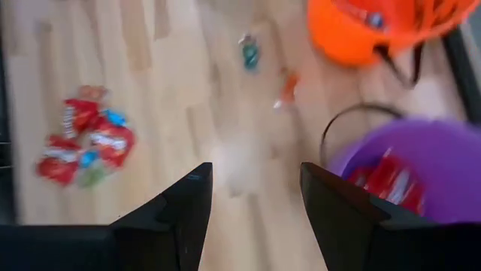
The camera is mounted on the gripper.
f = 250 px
Input: Fingertips to the purple bucket seen at (437,146): how far in cm? Round it. Leave out the unit.
Output: 26
Input: Based on this wrist cam shot, is the red packet seen at (57,165) left of where the TCP is now? Answer yes or no.
Output: yes
Input: In gripper-forward terms, how far away is the red packet seen at (57,165) from the tips in cm? Round it. Leave out the unit.
Output: 26
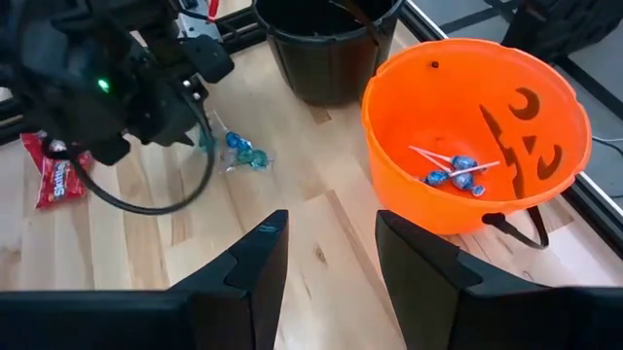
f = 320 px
Input: Fingertips to the orange plastic bucket seen at (463,97): how far in cm? Round it. Leave out the unit.
Output: 31
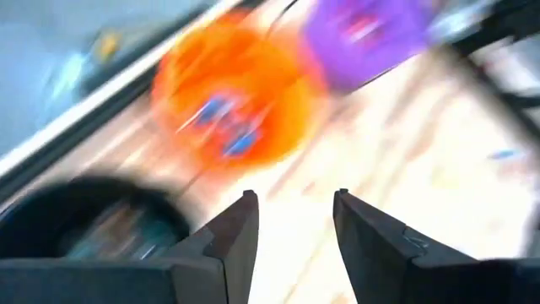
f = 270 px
Input: Fingertips to the orange bucket seen at (229,62): how far in cm? Round it. Leave out the unit.
Output: 32
